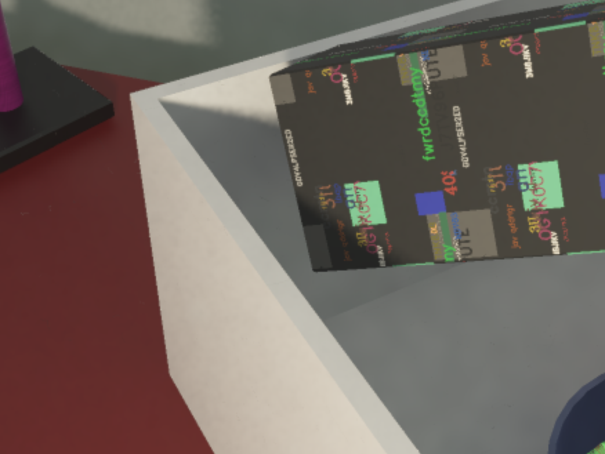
Q: Depth check: is the spot at pixel <412, 276> in front of the box near <489, 138> from the camera's point of view?
A: No.
Q: Please determine whether the spot at pixel <456, 155> is closer to the camera than the spot at pixel <513, 369>.
A: Yes.
Q: The spot at pixel <247, 163> further away than the spot at pixel <22, 370>?
A: No.
Q: How far from the camera would you say the spot at pixel <102, 108> is (inches)? Tell me briefly.
A: I'd say 24.8 in.
